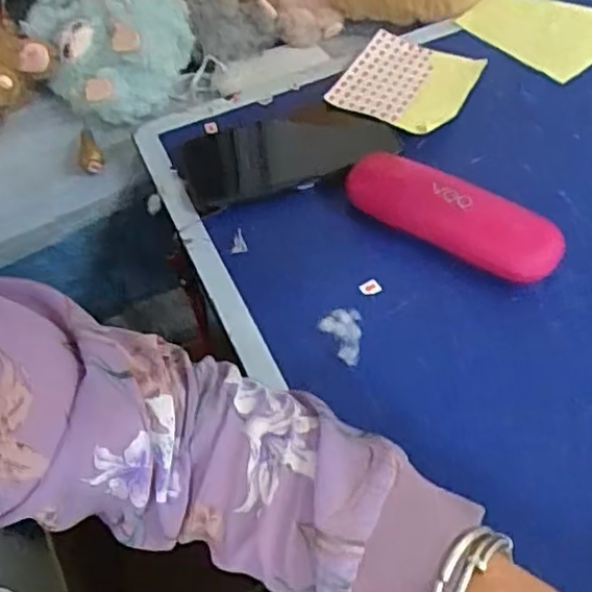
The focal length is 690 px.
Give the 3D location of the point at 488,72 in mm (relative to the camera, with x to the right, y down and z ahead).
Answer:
(164, -191, 599)

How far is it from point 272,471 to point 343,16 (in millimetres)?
498

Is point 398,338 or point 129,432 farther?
point 398,338

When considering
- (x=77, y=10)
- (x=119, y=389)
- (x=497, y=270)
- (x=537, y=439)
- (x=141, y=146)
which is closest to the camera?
(x=119, y=389)

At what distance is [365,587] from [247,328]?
0.615 ft

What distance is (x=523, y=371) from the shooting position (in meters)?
0.431

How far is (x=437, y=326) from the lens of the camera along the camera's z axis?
0.446 metres

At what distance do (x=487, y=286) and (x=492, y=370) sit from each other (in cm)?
6.1

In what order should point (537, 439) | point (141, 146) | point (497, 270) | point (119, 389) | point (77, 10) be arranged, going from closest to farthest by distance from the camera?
point (119, 389) < point (537, 439) < point (497, 270) < point (141, 146) < point (77, 10)

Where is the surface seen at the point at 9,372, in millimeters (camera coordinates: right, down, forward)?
(-112, 30, 266)

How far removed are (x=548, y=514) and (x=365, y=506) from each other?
12.3 cm

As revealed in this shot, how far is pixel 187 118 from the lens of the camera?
57.6cm

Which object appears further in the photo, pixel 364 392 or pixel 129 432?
pixel 364 392

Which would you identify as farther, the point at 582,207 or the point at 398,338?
the point at 582,207

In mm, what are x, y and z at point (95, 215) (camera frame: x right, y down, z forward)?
(-168, -67, 570)

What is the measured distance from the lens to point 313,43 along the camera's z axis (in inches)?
26.37

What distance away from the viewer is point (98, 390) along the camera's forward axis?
0.297m

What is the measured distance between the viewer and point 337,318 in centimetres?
44.5

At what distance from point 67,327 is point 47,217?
285 mm

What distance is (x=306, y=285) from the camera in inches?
18.46

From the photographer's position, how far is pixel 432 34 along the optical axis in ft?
2.086

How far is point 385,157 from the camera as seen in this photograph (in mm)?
497

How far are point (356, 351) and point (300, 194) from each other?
14.1 cm
